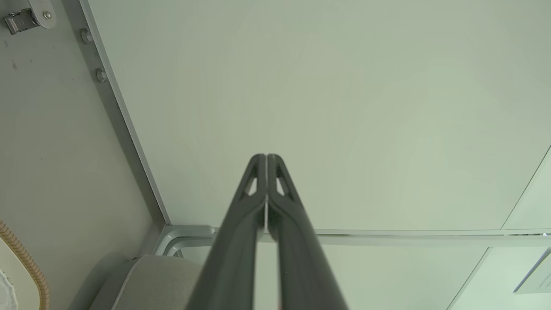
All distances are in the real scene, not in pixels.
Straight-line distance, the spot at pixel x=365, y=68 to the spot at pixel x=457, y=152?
0.329m
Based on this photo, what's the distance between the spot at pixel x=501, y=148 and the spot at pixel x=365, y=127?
0.332m
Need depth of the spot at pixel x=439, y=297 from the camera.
1.006m
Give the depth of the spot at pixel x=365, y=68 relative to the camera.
0.569m
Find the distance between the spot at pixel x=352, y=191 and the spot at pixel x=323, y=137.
0.203m
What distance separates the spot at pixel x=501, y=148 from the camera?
0.644m
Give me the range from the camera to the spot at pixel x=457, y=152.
0.661m
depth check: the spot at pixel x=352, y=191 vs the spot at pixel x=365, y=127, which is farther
the spot at pixel x=352, y=191
